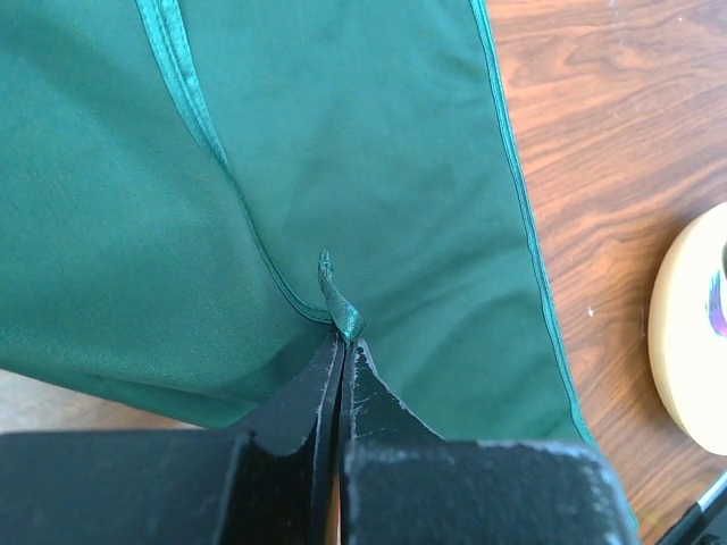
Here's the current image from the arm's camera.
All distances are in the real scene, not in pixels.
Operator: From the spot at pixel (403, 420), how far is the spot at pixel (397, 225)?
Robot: ~163 millimeters
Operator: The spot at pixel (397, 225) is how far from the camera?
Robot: Roughly 235 millimeters from the viewpoint.
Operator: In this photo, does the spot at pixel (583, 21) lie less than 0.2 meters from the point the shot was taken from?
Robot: No.
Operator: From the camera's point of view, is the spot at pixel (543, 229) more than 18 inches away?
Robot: No.
